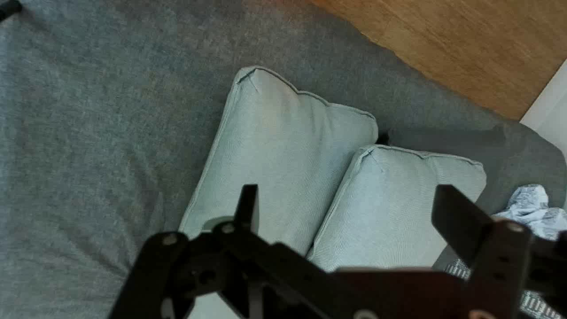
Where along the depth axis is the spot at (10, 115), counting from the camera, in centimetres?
63.3 centimetres.
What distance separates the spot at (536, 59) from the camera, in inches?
54.0 inches.
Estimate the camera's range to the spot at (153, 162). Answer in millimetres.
749 millimetres.
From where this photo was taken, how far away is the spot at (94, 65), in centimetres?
60.9 centimetres.
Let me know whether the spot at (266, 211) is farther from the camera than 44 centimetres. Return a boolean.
True
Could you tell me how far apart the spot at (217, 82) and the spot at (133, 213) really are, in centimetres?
39.6 centimetres.
